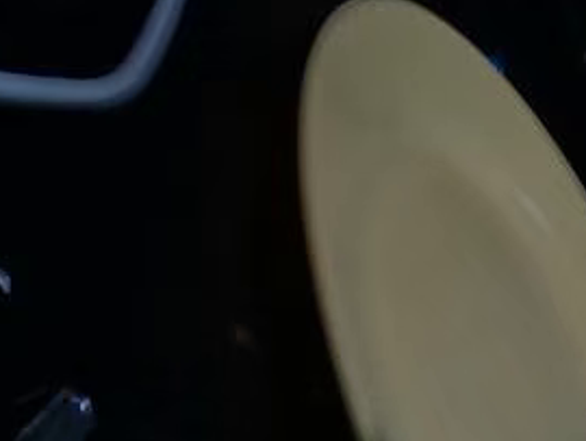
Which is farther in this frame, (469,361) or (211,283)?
(469,361)

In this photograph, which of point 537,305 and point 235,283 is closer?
point 235,283

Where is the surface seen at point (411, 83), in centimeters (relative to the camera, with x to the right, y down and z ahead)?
(3.2, -3.6, 24.5)

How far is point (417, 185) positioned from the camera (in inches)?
9.51

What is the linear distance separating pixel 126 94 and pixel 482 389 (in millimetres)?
117

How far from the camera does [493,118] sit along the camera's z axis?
28.0cm

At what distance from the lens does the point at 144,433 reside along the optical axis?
0.141m

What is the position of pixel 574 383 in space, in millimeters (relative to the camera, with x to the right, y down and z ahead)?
(86, 50, 268)

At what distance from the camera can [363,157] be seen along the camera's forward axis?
0.217m

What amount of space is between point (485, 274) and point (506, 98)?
0.061 meters

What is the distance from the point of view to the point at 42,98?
5.79 inches

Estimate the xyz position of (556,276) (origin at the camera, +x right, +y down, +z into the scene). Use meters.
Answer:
(0.086, 0.019, 0.290)

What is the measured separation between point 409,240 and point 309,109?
5.6 centimetres

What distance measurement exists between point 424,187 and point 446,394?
0.206ft

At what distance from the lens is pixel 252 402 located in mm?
161

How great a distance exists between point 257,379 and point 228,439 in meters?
0.016

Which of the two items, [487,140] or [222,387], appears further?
[487,140]

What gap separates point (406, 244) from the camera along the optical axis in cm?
22.6

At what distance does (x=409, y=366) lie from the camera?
19.8 cm

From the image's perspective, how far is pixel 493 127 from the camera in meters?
0.281
